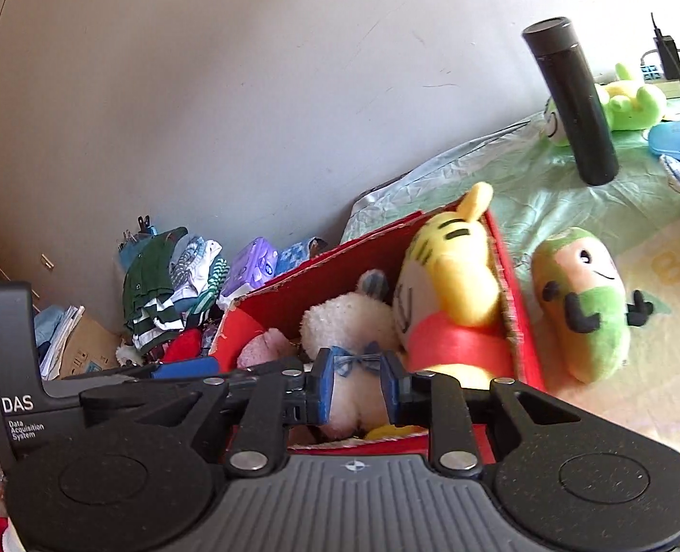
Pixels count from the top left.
Depth estimate for the point at (93, 344), please. Answer in m. Number only.
=> 1.010
Depth estimate for the point at (286, 306), please. Answer in m. Number only.
=> 0.389
Depth estimate for the point at (361, 242), please. Answer in m. Number only.
=> 0.317
Depth estimate for the point at (617, 494), please. Answer in m. Number only.
=> 0.038
